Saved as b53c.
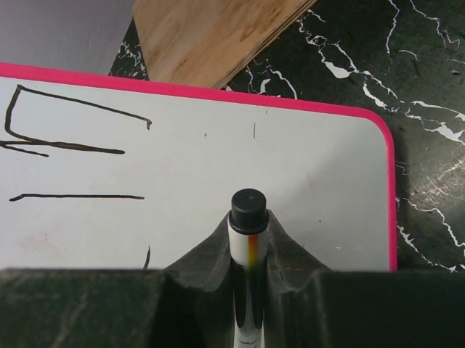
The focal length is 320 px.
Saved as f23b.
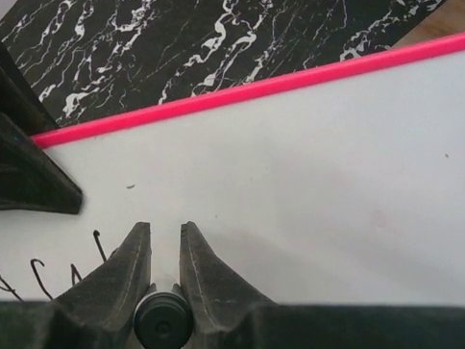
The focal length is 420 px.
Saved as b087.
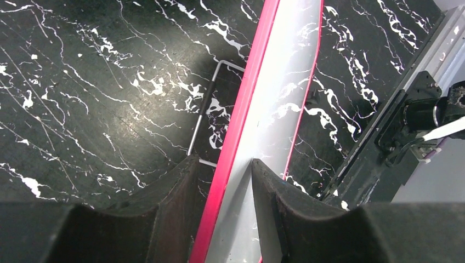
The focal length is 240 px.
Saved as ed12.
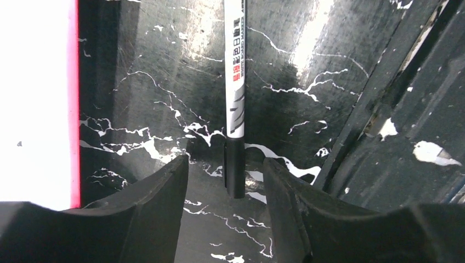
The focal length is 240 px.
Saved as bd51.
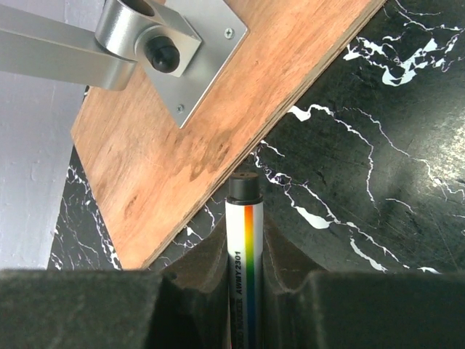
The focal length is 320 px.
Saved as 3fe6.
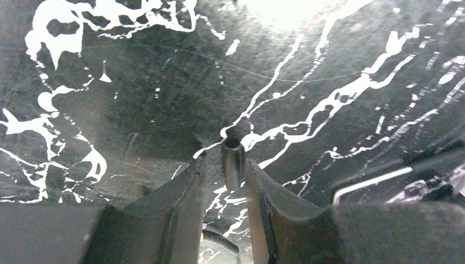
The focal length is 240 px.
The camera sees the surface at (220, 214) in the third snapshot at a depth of 11.4 centimetres.
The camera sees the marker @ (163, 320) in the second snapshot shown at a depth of 10.1 centimetres.
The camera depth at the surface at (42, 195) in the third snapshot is 28.4 centimetres.
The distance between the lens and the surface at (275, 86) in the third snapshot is 14.8 centimetres.
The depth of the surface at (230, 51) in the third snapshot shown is 35.8 centimetres.
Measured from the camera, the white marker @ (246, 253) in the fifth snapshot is 9.9 centimetres away.
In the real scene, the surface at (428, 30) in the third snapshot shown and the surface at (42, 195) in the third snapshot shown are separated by 73.7 centimetres, point to point.
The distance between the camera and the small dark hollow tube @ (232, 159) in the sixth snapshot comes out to 14.6 centimetres.
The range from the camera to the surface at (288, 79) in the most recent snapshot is 12.2 centimetres.
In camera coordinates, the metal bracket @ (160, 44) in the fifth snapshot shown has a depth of 22.2 centimetres.
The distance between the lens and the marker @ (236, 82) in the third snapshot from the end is 12.5 centimetres.
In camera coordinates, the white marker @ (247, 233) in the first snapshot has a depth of 9.3 centimetres.
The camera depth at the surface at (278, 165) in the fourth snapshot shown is 12.5 centimetres.
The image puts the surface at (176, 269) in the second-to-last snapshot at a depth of 8.2 centimetres.
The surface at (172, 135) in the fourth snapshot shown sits 15.0 centimetres from the camera.
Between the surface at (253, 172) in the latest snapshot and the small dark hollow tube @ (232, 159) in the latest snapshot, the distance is 3.4 centimetres.
